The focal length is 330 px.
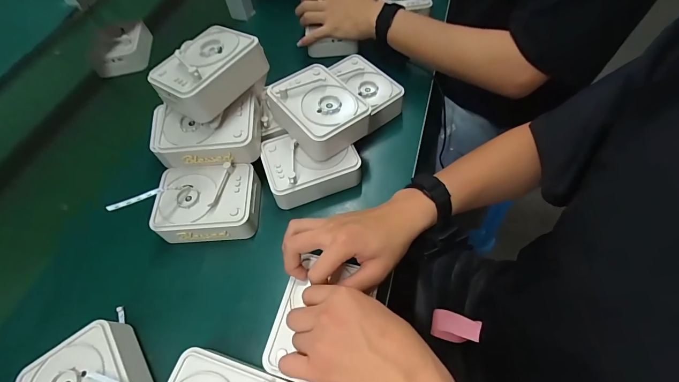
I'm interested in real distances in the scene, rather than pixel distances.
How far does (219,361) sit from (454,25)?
525mm

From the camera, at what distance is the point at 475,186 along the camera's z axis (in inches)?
15.03

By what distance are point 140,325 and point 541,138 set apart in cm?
53.0

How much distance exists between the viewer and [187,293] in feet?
1.357

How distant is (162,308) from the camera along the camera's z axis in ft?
1.321

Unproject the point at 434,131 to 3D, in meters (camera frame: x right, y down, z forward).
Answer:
(0.205, -0.129, 0.706)

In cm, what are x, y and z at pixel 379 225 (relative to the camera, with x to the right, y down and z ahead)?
(4.2, 3.6, 34.2)

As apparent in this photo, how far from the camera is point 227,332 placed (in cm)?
38.7

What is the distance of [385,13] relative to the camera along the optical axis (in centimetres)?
52.5

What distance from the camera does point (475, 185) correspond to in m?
0.382

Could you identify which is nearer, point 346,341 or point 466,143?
point 346,341

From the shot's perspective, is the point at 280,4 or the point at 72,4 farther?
the point at 72,4

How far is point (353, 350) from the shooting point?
25.2cm

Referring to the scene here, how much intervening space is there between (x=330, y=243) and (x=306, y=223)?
0.151 ft

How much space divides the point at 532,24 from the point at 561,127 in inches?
6.09

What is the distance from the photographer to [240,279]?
0.417 meters

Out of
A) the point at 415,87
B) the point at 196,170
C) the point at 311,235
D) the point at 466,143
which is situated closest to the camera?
the point at 311,235

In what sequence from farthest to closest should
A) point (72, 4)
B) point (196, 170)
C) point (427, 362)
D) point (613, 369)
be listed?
1. point (72, 4)
2. point (196, 170)
3. point (427, 362)
4. point (613, 369)

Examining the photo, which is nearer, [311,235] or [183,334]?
[311,235]

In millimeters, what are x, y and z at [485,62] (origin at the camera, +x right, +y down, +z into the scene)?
(203, -178, 454)

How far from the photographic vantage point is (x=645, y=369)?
0.586ft

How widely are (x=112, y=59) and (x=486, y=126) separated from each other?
762mm

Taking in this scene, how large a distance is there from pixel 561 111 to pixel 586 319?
10.33 inches
